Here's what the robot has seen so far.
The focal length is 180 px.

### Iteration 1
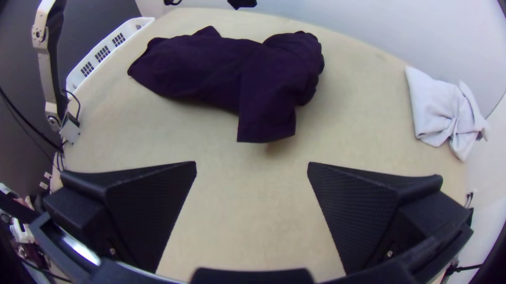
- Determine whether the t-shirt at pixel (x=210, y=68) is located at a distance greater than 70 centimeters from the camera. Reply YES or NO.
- NO.
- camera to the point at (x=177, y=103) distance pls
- Approx. 34.3 centimeters.
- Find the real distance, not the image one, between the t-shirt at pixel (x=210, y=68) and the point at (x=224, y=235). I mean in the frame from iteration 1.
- Approx. 28.8 centimeters.

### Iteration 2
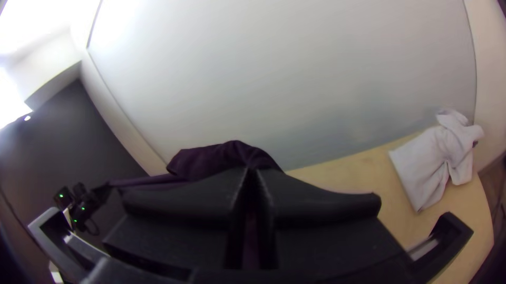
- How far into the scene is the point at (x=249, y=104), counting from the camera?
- Approx. 67.7 centimeters.
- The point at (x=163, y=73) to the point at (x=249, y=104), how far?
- Approx. 42.8 centimeters.
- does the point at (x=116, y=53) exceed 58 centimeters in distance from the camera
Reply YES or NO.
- YES.
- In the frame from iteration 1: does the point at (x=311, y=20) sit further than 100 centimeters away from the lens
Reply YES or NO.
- NO.
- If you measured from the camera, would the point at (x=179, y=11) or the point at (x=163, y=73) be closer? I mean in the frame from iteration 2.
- The point at (x=179, y=11).

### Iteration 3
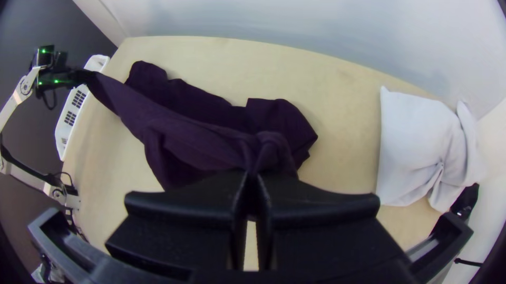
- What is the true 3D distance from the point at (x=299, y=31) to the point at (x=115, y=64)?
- Approx. 70.5 centimeters.
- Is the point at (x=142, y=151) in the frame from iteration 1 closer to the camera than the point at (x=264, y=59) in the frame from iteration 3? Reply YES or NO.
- YES.
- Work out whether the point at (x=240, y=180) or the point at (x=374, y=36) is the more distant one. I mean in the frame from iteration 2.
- The point at (x=374, y=36).

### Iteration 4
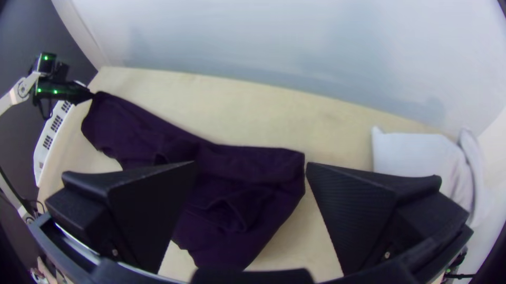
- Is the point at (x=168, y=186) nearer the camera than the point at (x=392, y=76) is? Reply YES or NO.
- YES.
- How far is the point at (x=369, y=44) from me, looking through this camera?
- Approx. 28.5 centimeters.
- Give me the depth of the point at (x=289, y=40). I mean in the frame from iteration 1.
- Approx. 26.6 centimeters.
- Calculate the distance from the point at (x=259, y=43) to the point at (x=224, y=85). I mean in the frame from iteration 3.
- Approx. 13.2 centimeters.
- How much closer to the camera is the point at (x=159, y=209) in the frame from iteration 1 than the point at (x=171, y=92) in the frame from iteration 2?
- 71.9 centimeters.
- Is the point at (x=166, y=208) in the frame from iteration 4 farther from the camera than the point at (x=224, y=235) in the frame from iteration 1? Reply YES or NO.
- NO.
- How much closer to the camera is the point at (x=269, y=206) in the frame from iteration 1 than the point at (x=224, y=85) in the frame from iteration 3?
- 14.5 centimeters.
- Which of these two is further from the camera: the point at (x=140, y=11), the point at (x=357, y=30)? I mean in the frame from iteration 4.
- The point at (x=140, y=11).
